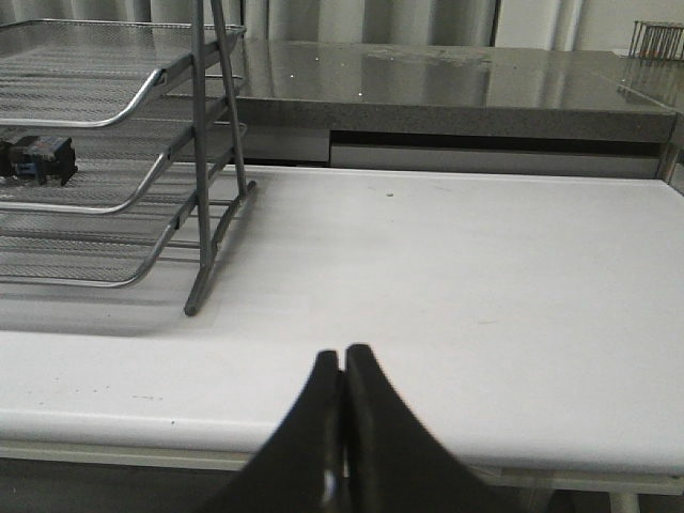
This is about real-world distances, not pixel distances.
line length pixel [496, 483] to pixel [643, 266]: 30.9 cm
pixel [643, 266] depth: 53.2 cm
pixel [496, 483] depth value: 34.1 cm
